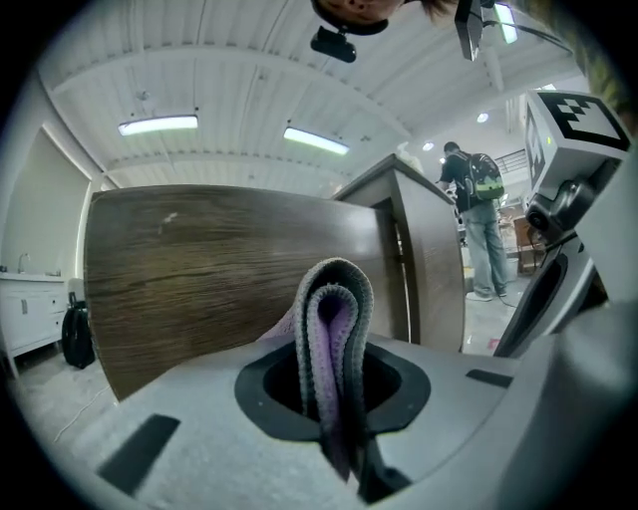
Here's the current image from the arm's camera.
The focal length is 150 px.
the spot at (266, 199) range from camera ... 0.4 feet
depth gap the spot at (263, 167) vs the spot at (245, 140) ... 2.9 feet
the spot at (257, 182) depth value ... 11.6 feet
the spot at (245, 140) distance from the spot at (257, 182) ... 4.8 feet
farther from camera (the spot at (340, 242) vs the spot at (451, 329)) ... The spot at (451, 329)
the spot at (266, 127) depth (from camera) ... 6.5 feet
